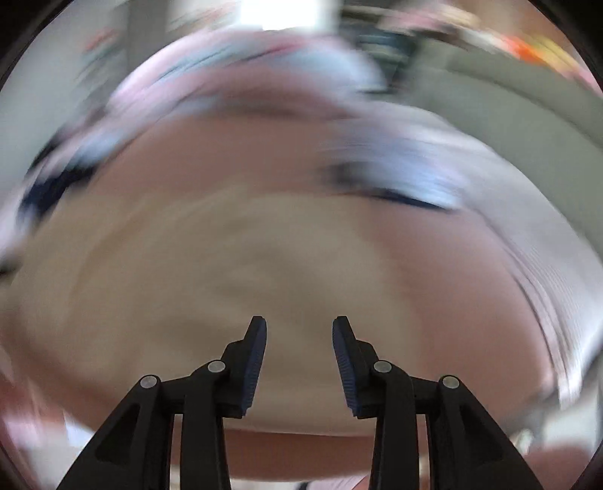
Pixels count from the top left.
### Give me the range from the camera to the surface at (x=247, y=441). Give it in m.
Approx. 0.125 m.

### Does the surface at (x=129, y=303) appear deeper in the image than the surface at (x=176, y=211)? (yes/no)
No.

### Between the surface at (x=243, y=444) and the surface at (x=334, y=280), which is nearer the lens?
The surface at (x=243, y=444).

